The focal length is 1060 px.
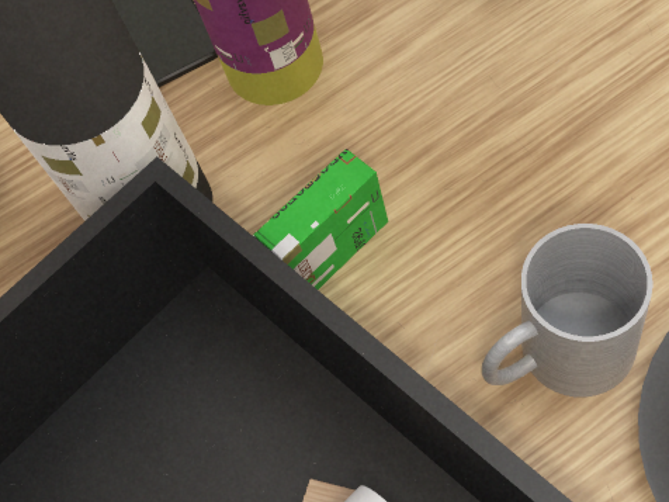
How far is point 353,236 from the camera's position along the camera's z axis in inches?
28.50

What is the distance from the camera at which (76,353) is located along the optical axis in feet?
2.30

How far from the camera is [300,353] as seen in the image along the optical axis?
2.337ft

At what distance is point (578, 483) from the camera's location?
645 millimetres

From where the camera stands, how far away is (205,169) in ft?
2.61

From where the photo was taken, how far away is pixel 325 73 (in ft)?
2.68

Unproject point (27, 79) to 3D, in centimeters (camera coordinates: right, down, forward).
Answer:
(-16.1, -9.0, 57.5)

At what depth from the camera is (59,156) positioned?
0.64 m

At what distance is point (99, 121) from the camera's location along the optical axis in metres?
0.62

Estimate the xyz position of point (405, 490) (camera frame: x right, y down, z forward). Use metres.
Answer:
(0.045, 0.150, 0.658)

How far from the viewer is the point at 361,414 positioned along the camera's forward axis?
68.6 cm

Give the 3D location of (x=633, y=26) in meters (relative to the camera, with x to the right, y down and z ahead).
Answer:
(0.227, -0.171, 0.793)
